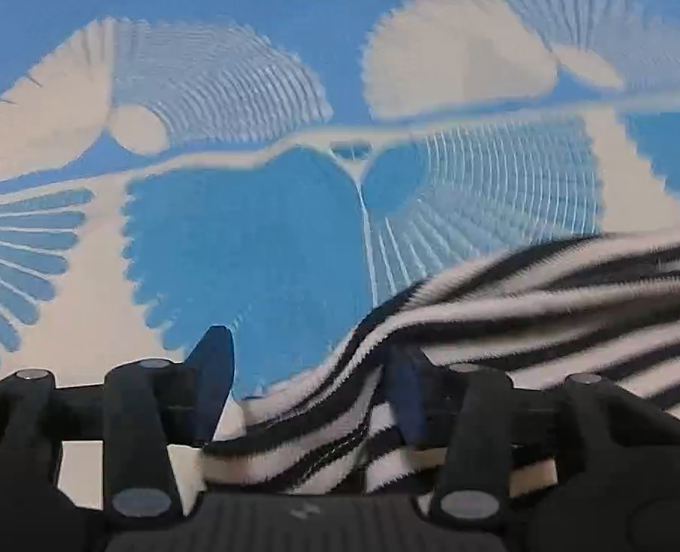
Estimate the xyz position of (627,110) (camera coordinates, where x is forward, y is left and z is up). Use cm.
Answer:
(30.0, -17.9, 9.6)

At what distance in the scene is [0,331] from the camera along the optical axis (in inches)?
10.00

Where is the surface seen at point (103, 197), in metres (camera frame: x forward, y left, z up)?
(0.293, 0.134, 0.042)

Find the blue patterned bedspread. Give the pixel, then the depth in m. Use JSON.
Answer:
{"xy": [249, 26], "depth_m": 0.364}

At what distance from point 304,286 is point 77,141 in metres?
0.184

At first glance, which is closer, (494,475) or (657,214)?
(494,475)

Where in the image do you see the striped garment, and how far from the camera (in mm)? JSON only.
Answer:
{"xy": [662, 327], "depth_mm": 208}

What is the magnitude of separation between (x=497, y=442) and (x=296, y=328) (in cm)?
17.3

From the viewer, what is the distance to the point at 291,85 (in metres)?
0.328

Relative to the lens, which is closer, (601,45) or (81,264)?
(81,264)

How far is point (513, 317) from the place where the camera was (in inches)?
8.13

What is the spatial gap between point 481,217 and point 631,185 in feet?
0.300

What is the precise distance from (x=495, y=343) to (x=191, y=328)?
0.135 m

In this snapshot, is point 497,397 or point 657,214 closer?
point 497,397

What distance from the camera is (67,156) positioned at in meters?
0.313

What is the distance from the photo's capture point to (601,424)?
8.1cm

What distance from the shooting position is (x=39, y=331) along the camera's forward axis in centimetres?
25.3

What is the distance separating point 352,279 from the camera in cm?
25.7

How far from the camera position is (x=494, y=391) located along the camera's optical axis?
0.098 metres
